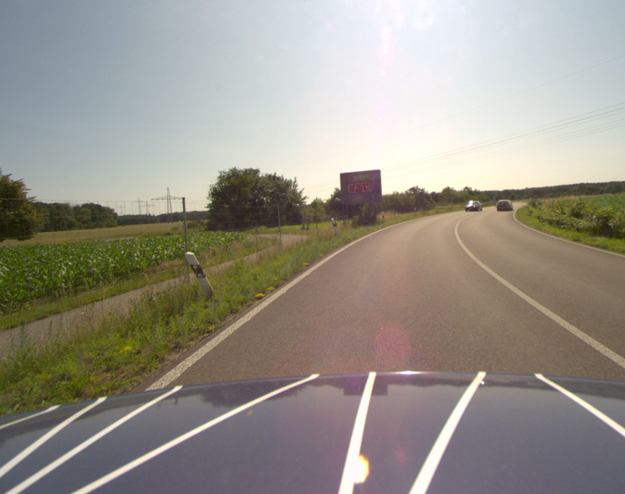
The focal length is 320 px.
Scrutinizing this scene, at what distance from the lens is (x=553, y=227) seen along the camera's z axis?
16.0m

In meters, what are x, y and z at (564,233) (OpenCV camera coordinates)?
(11.98, -0.54, 13.47)

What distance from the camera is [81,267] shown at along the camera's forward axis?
44.5 feet

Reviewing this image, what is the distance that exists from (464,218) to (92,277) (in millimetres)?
25241

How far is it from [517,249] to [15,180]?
4089cm

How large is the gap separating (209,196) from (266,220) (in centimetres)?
840

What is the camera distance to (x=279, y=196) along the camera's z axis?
49.2 m

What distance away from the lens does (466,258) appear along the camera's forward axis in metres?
9.16

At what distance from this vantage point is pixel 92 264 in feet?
45.5

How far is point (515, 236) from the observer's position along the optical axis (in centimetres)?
1399

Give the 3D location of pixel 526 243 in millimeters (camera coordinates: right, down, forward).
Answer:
(8548, -44, 11658)

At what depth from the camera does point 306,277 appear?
309 inches

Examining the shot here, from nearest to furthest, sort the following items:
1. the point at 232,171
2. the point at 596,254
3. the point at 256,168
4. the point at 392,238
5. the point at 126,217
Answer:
the point at 126,217, the point at 596,254, the point at 392,238, the point at 232,171, the point at 256,168

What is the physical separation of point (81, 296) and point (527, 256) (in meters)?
14.0

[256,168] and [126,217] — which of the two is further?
[256,168]

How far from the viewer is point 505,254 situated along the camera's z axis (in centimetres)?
955

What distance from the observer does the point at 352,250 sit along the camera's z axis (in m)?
11.9

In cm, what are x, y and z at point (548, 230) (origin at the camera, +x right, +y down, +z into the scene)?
(1223, -72, 1482)

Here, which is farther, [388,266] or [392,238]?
[392,238]

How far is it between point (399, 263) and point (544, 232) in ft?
36.6

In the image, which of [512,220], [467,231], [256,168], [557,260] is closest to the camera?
[557,260]

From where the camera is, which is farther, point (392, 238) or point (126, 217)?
point (392, 238)

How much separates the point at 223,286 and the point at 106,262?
8.47 meters
